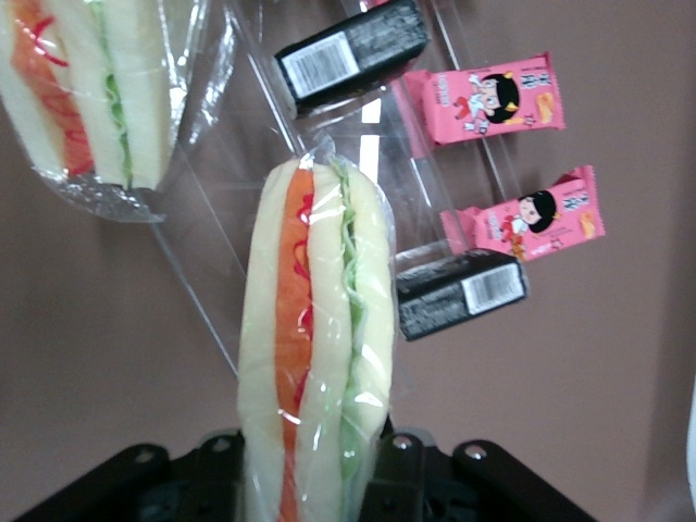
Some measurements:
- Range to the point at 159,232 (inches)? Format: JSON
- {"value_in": 12.8}
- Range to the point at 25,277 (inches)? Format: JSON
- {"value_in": 12.4}
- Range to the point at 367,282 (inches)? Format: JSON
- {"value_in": 5.7}
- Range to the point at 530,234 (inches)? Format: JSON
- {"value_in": 12.2}
